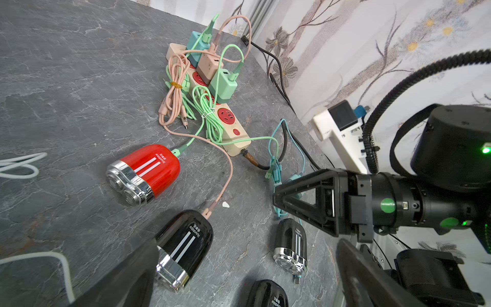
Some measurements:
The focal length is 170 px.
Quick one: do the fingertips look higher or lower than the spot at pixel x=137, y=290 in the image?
Higher.
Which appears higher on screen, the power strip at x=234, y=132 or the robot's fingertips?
The power strip at x=234, y=132.
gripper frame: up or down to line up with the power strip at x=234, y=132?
Down.
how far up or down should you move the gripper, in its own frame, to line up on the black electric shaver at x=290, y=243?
14.7 cm down.
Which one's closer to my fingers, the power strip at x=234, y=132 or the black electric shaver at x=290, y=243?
The black electric shaver.
